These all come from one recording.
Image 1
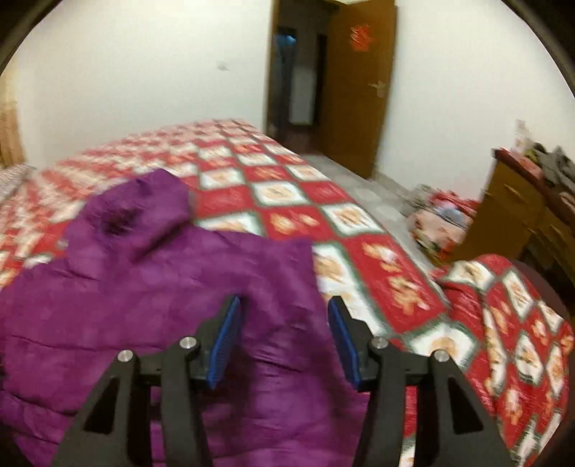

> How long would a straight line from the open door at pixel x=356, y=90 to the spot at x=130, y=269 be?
Around 88.4 inches
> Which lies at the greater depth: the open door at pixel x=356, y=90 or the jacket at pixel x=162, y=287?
The open door
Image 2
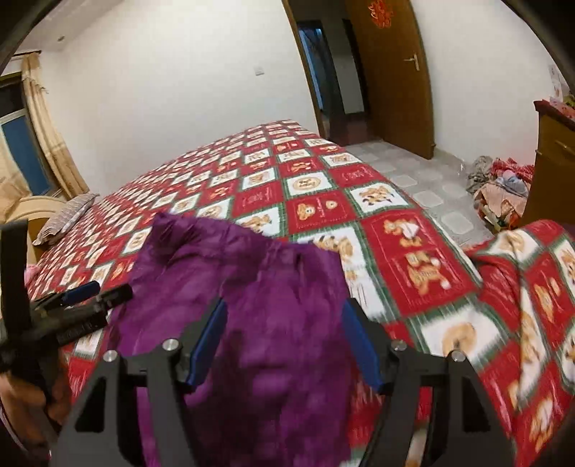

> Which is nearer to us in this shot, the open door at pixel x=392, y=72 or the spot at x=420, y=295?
The spot at x=420, y=295
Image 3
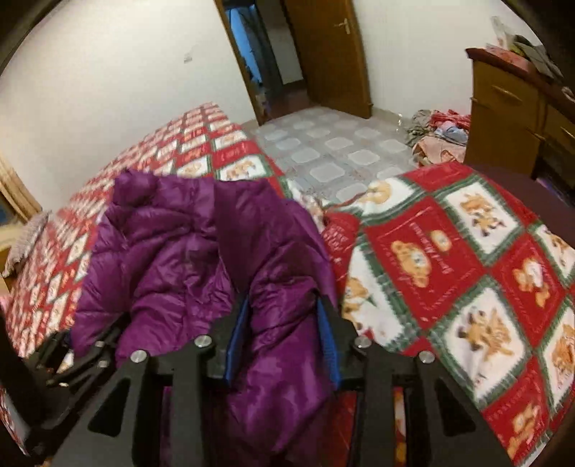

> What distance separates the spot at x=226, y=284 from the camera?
Around 5.4 inches
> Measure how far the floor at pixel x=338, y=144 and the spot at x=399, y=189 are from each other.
Around 55.6 inches
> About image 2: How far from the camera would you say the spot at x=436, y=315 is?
Around 5.7 inches
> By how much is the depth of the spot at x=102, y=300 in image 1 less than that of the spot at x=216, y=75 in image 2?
52.1 inches
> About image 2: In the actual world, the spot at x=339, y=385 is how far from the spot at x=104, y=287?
Around 16.0 inches
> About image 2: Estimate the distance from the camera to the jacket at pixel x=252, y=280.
Around 8.1 inches
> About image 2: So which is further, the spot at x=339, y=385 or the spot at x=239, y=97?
The spot at x=239, y=97
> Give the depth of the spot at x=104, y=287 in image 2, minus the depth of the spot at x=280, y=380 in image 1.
6.9 inches
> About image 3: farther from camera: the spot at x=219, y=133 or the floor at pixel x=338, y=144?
The floor at pixel x=338, y=144
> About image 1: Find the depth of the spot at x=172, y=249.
Around 8.7 inches
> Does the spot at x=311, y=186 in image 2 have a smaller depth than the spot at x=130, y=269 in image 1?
Nope
